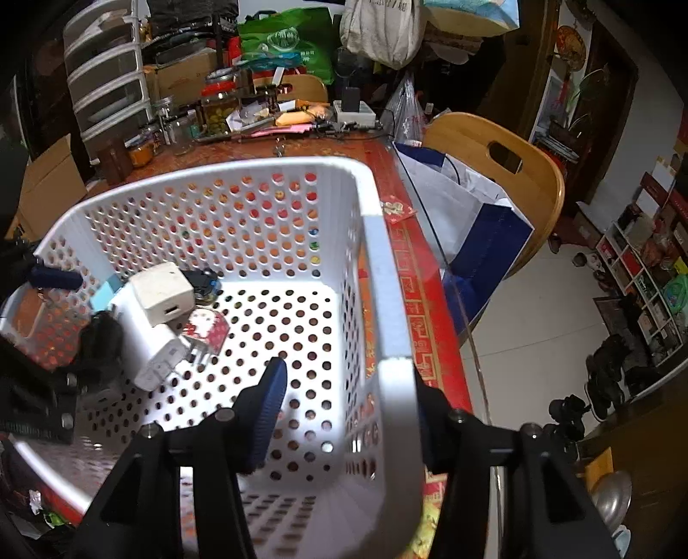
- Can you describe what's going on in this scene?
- Black gripper fingers reach toward a white plastic basket holding a few chargers or plugs on a red-covered table. The table is cluttered with jars and other items at the far end, and a wooden chair holds a paper bag beside it. Shoes and a shelf are visible on the right side of the room.
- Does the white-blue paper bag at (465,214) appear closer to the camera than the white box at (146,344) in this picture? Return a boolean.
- false
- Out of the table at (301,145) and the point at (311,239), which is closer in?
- The point at (311,239) is closest.
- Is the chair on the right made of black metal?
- No, the chair looks like light brown wood.
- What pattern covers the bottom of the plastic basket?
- It is covered with rows of small round holes.
